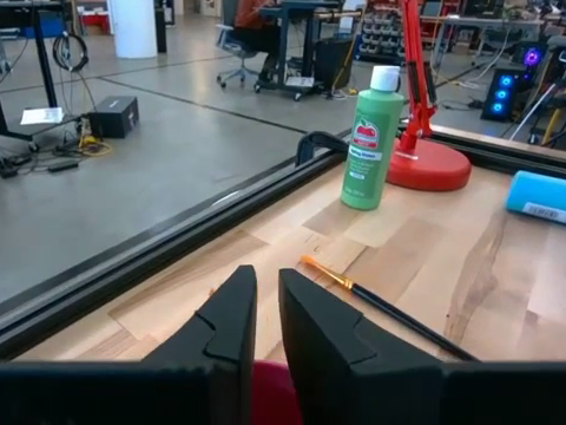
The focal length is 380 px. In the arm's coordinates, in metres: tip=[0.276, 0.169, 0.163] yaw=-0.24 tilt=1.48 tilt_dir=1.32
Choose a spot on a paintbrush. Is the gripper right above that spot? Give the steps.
Paintbrush: pixel (363, 294)
Where the gripper would land: below the picture
Offset right in the picture ≈ 0.110 m
Offset up in the picture ≈ 0.179 m
Picture right, in the arm's axes = (cos(yaw), sin(yaw)) = (cos(-0.24), sin(-0.24)) = (0.971, -0.238)
Picture up, in the arm's axes = (-sin(yaw), cos(yaw)) = (0.238, 0.971)
Move = offset right * picture right + offset up * picture up = 0.110 * (0.971, -0.238) + 0.179 * (0.238, 0.971) = (0.149, 0.148) m
Goal = tip + move = (0.276, 0.169) + (0.149, 0.148) = (0.425, 0.317) m
Length of the move = sqrt(0.149^2 + 0.148^2) = 0.210 m
Lined up (within 0.02 m)? 0.210 >= 0.02, so no
